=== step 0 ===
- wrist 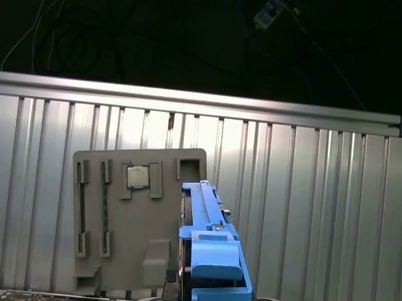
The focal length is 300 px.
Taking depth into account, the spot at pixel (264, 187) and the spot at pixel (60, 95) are 0.36 meters apart.
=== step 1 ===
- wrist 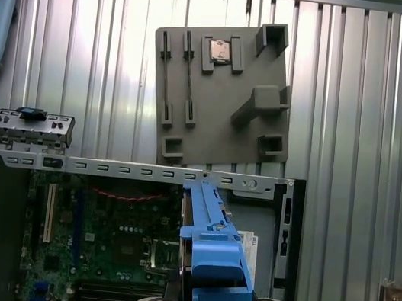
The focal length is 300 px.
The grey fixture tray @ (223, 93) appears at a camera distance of 0.48 meters.
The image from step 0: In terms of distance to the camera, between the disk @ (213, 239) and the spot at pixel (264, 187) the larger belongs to the spot at pixel (264, 187).
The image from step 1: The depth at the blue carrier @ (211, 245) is 0.11 meters.
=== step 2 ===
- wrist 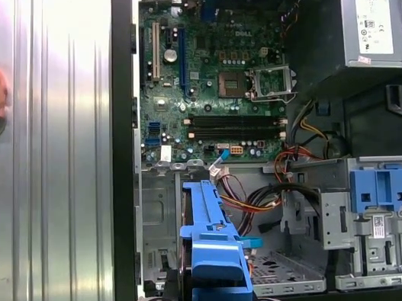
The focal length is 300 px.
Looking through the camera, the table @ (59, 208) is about 0.43 meters away.
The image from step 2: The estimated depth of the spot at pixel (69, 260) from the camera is 0.43 meters.
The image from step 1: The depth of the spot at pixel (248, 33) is 0.50 meters.
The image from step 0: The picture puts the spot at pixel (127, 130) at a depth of 0.48 meters.
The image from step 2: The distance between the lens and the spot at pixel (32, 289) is 0.41 meters.
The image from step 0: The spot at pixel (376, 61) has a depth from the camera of 1.44 meters.
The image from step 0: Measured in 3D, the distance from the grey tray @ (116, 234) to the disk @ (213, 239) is 0.38 meters.
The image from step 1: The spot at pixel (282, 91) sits 0.47 meters from the camera.
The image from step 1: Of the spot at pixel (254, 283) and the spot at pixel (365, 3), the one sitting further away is the spot at pixel (365, 3).
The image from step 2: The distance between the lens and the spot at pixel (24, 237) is 0.42 meters.
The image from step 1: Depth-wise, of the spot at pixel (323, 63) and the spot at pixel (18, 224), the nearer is the spot at pixel (18, 224).
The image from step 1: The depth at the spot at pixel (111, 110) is 0.48 meters.
